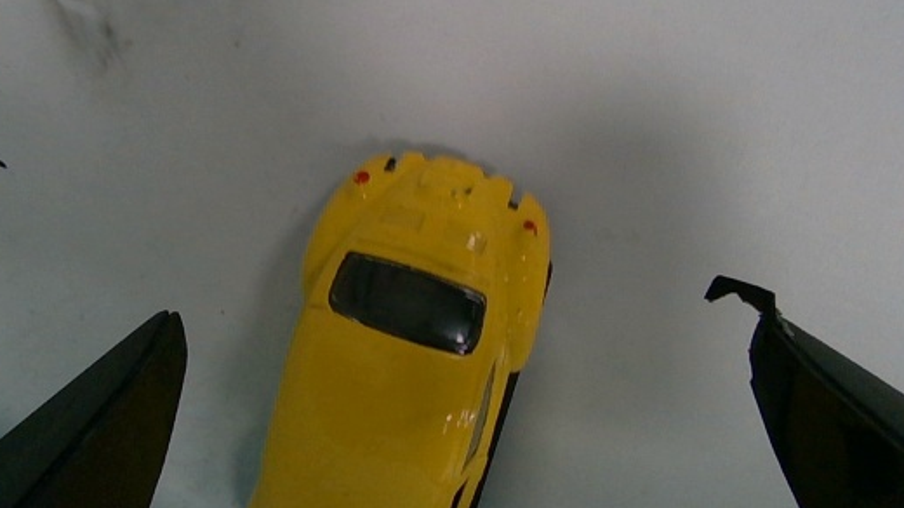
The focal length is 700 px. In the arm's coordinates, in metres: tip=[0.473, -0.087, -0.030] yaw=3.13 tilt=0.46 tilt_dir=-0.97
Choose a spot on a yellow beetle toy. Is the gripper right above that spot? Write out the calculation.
Yellow beetle toy: pixel (400, 395)
Where the gripper would land: (466, 287)
Error right in the picture ≈ -0.009 m
Error up in the picture ≈ -0.017 m
Picture right, in the arm's axes = (cos(yaw), sin(yaw)) = (cos(3.13), sin(3.13)) = (-1.000, 0.012)
Picture up, in the arm's axes = (-sin(yaw), cos(yaw)) = (-0.012, -1.000)
Move = error right * picture right + error up * picture up = -0.009 * (-1.000, 0.012) + (-0.017) * (-0.012, -1.000) = (0.009, 0.017) m
New position = tip + move = (0.473, -0.087) + (0.009, 0.017) = (0.482, -0.070) m
Distance to move = sqrt(0.009^2 + 0.017^2) = 0.019 m
Lined up (within 0.02 m)? 0.019 < 0.02, so yes
